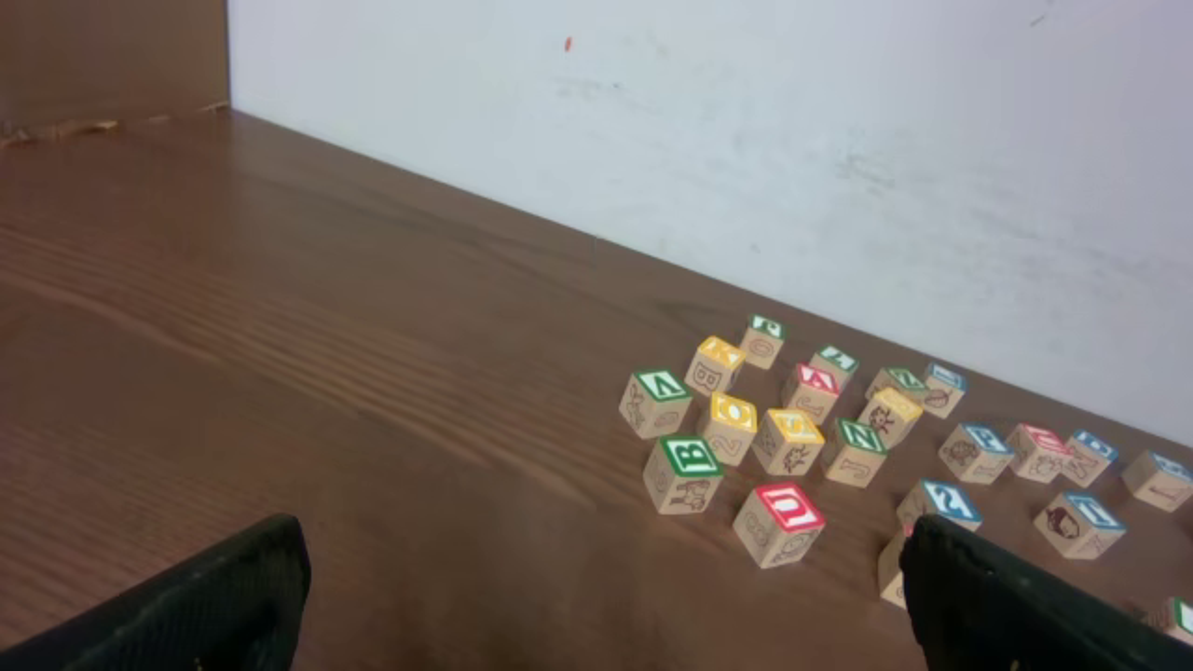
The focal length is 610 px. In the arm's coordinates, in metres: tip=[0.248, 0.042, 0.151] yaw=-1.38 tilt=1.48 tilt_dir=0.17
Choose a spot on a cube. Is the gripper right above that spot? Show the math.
Cube: pixel (780, 520)
Spot straight below the gripper: below the image
Gap right in the image ≈ 0.133 m
Gap up in the image ≈ 0.151 m
Image right, in the arm's axes = (cos(yaw), sin(yaw)) = (cos(-1.38), sin(-1.38)) = (0.190, -0.982)
Image up, in the arm's axes = (-sin(yaw), cos(yaw)) = (0.982, 0.190)
Move = gap right * image right + gap up * image up = 0.133 * (0.190, -0.982) + 0.151 * (0.982, 0.190) = (0.174, -0.102) m
Target = tip + move = (0.248, 0.042) + (0.174, -0.102) = (0.422, -0.060) m
Length of the move = sqrt(0.174^2 + (-0.102)^2) = 0.202 m
Lined up (within 0.02 m)? 0.202 >= 0.02, so no
